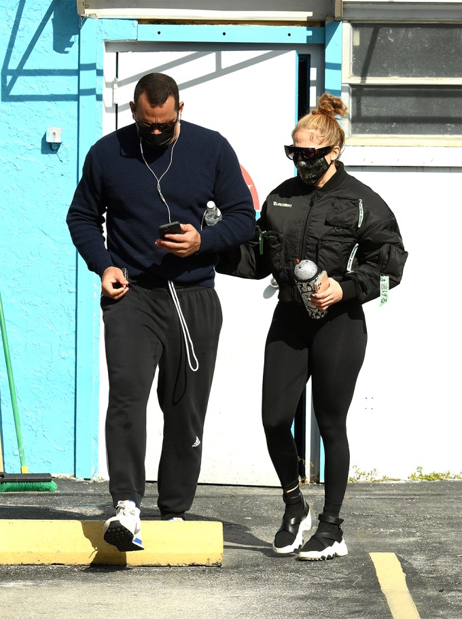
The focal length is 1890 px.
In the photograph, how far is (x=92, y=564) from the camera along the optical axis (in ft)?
26.0

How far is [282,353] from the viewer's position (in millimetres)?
8383

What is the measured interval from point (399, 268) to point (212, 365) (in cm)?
94

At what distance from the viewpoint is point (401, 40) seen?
1218 centimetres

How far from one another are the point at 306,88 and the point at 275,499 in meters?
2.72

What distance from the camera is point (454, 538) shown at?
919 centimetres

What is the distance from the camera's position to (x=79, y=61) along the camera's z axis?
39.6ft

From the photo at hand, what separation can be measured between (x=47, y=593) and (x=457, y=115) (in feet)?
20.0

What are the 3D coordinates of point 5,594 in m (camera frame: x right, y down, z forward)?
(-0.84, 1.06, 7.04)

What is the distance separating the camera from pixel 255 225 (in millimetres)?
8539

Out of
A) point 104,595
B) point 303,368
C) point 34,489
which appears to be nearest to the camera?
point 104,595

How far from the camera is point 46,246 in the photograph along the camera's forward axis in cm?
1220

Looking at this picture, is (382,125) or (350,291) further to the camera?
(382,125)

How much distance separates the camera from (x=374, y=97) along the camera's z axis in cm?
1225

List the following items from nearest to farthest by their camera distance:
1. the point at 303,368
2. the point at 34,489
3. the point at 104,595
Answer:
1. the point at 104,595
2. the point at 303,368
3. the point at 34,489

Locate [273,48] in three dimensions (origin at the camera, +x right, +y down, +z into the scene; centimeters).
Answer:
(27, -167, 1209)

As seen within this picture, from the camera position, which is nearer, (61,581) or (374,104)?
(61,581)

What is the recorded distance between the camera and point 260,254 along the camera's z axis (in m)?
8.64

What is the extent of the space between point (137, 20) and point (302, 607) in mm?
6120

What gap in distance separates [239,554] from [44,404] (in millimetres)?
4018

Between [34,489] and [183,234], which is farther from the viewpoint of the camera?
[34,489]

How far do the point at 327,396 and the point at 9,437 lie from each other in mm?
4409

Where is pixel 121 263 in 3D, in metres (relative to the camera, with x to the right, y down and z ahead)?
(-0.48, -0.20, 8.22)
